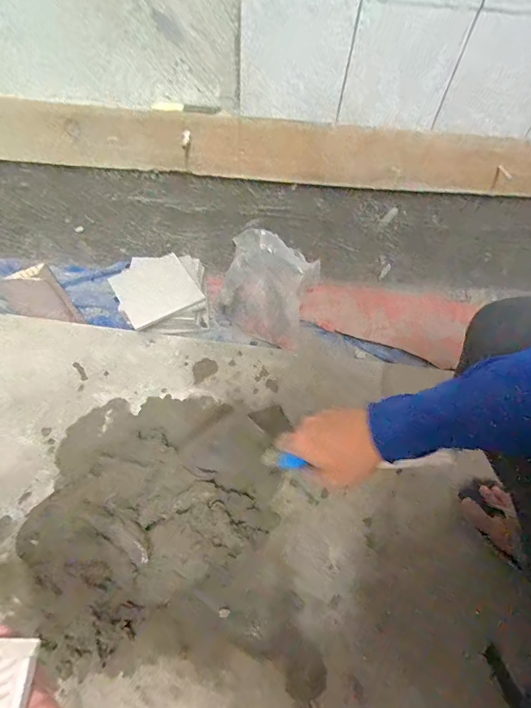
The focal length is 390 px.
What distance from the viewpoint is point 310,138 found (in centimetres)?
64.1

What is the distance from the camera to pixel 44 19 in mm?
530

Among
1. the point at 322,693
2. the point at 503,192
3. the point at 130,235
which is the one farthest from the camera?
the point at 130,235

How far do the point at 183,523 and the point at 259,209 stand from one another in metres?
0.57

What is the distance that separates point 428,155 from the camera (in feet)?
2.14

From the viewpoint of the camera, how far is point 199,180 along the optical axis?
71.2 cm

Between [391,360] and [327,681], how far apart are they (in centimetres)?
56.0

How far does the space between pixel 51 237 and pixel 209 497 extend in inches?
25.62

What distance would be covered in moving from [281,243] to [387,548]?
1.881 feet

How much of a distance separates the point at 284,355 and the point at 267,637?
1.545ft

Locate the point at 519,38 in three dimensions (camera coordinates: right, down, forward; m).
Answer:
(0.365, -0.454, 0.565)

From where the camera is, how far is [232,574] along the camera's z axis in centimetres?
56.6

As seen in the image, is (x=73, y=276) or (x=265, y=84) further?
(x=73, y=276)

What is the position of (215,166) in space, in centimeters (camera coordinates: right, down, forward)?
(-8.7, -32.3, 67.8)

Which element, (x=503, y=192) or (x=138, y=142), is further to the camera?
(x=503, y=192)

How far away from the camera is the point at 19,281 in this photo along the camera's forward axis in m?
0.88

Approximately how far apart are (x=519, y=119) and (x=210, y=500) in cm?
89.2

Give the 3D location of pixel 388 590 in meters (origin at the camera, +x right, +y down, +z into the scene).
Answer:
(0.185, 0.355, 0.588)

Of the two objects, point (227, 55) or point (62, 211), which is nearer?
point (227, 55)

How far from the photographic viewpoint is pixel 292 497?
64.8cm

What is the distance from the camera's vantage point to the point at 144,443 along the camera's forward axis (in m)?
0.65

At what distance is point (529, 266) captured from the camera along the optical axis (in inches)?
34.97

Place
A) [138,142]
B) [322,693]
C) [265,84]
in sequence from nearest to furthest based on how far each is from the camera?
[322,693]
[265,84]
[138,142]
